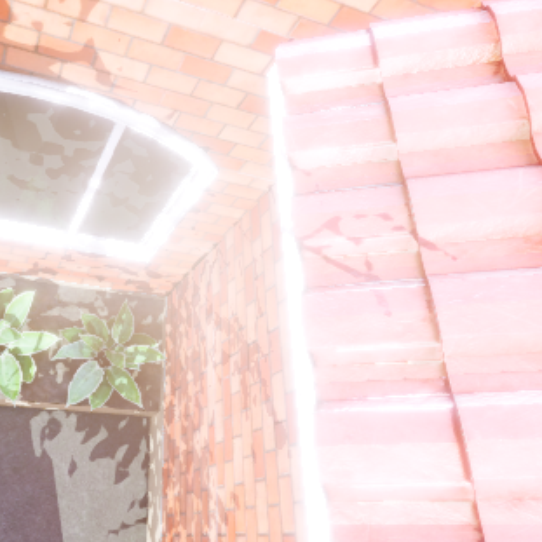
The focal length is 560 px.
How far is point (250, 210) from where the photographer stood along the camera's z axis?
369 cm

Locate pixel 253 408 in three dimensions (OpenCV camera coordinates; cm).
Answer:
(-12, 77, 326)

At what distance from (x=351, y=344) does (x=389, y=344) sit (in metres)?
0.11

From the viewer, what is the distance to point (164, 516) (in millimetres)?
4197

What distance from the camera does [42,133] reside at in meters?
2.85

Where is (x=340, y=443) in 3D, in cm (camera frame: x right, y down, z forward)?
(18, 47, 164)

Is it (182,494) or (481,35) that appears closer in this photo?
(481,35)

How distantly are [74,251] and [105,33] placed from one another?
7.08 ft

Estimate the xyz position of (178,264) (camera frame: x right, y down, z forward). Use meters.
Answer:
(-0.75, -0.07, 4.37)

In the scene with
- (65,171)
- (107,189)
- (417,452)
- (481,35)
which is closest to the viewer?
(417,452)

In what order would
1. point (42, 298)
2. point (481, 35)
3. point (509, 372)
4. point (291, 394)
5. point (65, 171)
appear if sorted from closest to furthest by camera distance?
point (509, 372)
point (481, 35)
point (291, 394)
point (65, 171)
point (42, 298)

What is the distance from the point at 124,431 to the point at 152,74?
3219 millimetres

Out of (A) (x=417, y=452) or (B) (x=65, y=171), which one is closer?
(A) (x=417, y=452)

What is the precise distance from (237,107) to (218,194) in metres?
0.82

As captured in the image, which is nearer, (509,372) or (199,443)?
(509,372)

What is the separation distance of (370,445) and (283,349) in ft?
4.77

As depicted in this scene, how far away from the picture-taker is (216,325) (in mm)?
3892

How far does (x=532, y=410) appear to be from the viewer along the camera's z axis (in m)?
1.64

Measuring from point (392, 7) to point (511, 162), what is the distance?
0.82 meters

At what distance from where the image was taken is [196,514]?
372 centimetres

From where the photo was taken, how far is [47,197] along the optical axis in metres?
3.42

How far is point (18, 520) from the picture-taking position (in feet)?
13.3

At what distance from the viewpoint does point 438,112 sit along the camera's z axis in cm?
205
